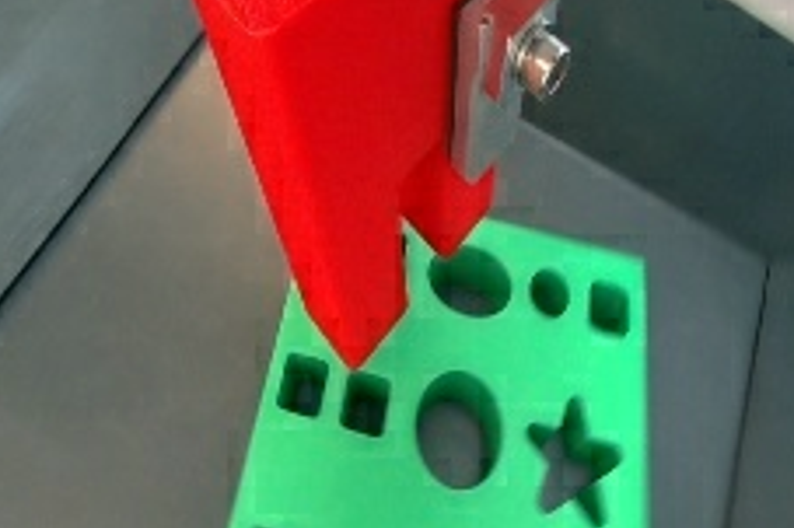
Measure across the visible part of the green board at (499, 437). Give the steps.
Physical size: about 23.4 cm
Edge pixels: (253, 437), (645, 437)
Size in the image = 645 - 253 = 392 px
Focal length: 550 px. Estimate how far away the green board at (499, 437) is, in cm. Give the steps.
Depth = focal length * physical size / size in the image = 550 * 23.4 / 392 = 32.8 cm
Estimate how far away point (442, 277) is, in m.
0.394
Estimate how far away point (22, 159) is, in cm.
40.0
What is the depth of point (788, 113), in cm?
37.2
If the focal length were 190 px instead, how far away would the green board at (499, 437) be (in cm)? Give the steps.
Depth = focal length * physical size / size in the image = 190 * 23.4 / 392 = 11.3 cm
